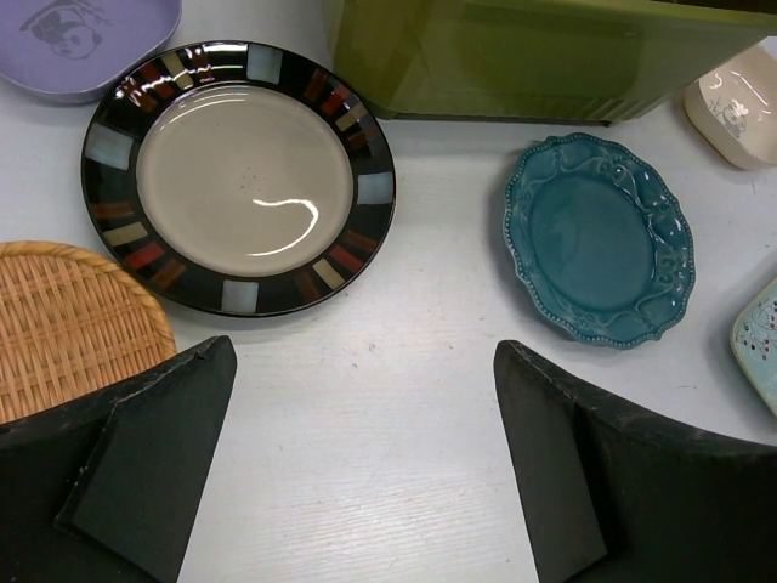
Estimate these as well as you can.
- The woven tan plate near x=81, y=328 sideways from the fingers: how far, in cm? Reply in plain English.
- The left-right offset of the woven tan plate near x=81, y=328 with respect to the end effector is 18.9 cm left.
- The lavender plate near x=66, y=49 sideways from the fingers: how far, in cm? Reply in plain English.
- The left-right offset of the lavender plate near x=66, y=49 with respect to the end effector is 23.5 cm left.
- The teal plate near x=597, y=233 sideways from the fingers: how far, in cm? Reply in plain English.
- The left-right offset of the teal plate near x=597, y=233 with respect to the end effector is 20.9 cm right.
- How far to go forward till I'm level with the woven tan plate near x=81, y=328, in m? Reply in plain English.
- Along the tool axis, the woven tan plate near x=81, y=328 sits beyond the tool tip by 0.095 m.
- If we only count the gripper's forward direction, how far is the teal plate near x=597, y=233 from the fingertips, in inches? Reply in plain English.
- For the fingertips to be even with the teal plate near x=597, y=233, the arm must advance 9.7 in.
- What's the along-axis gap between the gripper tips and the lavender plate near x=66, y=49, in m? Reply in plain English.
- The approach-axis offset between the TCP and the lavender plate near x=66, y=49 is 0.289 m.
